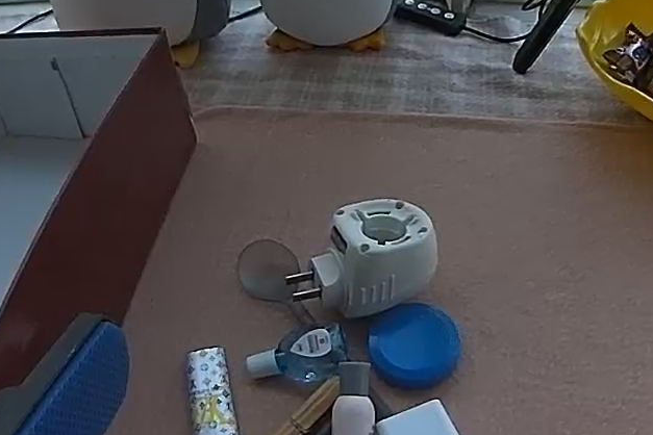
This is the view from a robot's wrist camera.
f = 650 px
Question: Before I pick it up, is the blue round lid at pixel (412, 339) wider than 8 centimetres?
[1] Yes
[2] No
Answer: [2] No

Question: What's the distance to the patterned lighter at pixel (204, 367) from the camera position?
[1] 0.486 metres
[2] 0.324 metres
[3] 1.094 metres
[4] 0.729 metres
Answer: [2] 0.324 metres

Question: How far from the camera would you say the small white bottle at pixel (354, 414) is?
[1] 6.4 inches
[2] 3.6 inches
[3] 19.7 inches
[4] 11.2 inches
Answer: [4] 11.2 inches

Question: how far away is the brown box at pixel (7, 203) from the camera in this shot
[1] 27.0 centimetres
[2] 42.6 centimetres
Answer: [2] 42.6 centimetres

